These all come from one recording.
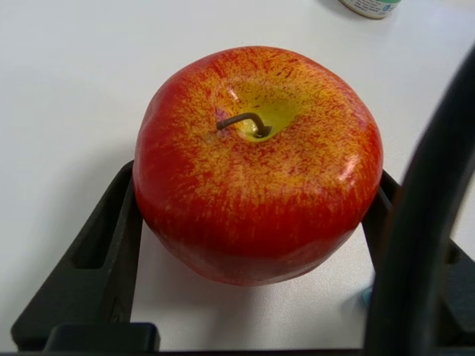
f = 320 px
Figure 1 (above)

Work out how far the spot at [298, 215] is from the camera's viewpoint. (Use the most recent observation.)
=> Approximately 7.2cm.
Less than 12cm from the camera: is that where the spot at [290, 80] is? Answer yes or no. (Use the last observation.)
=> Yes
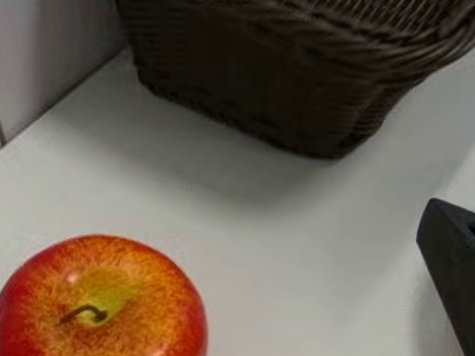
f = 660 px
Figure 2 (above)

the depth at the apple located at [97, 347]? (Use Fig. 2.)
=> I'd say 21.1cm.
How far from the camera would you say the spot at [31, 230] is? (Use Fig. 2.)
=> Depth: 32.9cm.
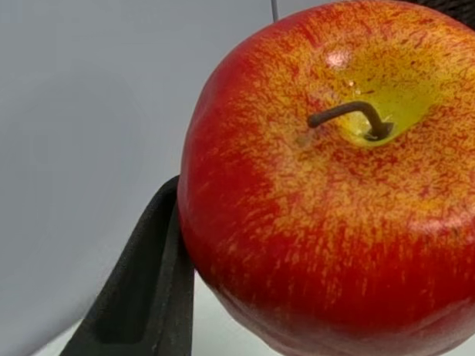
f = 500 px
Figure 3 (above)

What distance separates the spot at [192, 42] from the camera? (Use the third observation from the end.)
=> Roughly 18.7cm.
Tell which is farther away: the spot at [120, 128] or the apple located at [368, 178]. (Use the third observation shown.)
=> The spot at [120, 128] is further.
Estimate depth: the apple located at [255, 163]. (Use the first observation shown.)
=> Roughly 7.6cm from the viewpoint.
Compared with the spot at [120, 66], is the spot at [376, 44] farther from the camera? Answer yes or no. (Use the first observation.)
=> Yes
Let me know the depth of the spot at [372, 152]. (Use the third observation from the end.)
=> Around 8.2cm.
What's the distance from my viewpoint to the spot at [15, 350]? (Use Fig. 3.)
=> Maybe 31.8cm.
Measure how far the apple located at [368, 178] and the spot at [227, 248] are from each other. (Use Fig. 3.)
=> Roughly 2.5cm in a straight line.
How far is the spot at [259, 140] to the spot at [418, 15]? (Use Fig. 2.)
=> Just about 15.6cm.
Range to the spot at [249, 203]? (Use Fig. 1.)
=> Close to 7.2cm.
